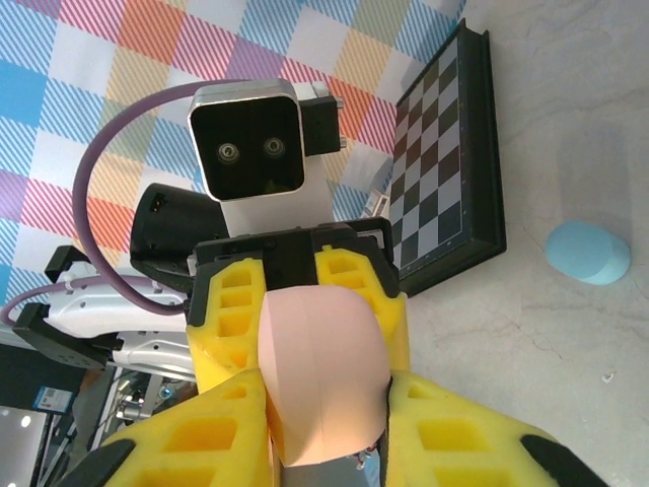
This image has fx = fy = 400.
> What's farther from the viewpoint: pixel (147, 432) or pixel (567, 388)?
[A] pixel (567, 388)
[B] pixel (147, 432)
[A]
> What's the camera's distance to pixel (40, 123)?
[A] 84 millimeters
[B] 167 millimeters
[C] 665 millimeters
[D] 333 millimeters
[C]
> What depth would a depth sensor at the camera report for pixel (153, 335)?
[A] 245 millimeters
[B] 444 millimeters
[B]
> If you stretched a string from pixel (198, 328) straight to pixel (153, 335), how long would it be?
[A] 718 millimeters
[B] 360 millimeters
[B]
